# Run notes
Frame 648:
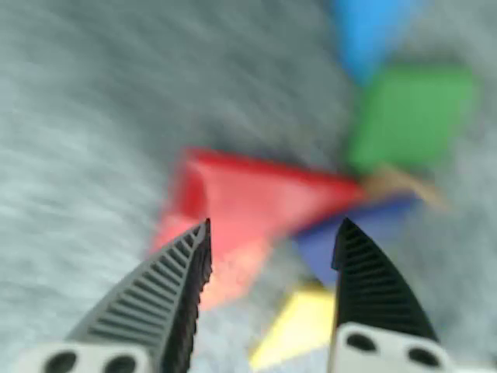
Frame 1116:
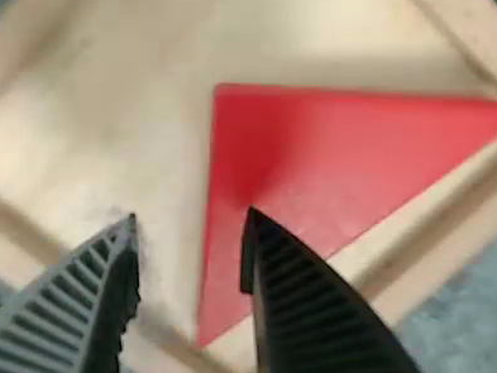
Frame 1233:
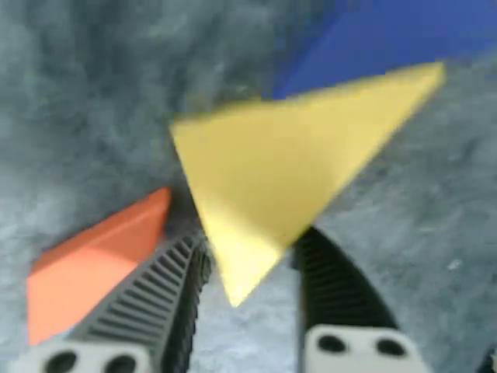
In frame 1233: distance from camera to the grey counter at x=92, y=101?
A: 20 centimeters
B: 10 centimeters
B: 10 centimeters
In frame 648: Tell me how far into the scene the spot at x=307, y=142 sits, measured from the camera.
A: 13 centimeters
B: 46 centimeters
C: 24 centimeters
A: 13 centimeters
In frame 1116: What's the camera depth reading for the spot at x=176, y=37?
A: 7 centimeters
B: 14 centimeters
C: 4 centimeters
B: 14 centimeters
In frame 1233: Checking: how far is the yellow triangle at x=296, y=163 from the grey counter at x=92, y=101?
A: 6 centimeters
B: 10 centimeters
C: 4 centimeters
A: 6 centimeters
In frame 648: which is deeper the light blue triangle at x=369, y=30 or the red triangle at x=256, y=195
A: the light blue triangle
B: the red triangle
B: the red triangle
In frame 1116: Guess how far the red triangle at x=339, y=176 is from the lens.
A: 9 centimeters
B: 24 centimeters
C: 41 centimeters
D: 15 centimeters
D: 15 centimeters
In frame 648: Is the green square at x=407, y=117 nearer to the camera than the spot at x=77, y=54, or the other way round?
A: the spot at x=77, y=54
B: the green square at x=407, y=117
A: the spot at x=77, y=54
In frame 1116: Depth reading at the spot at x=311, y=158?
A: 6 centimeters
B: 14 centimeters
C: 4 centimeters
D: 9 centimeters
B: 14 centimeters
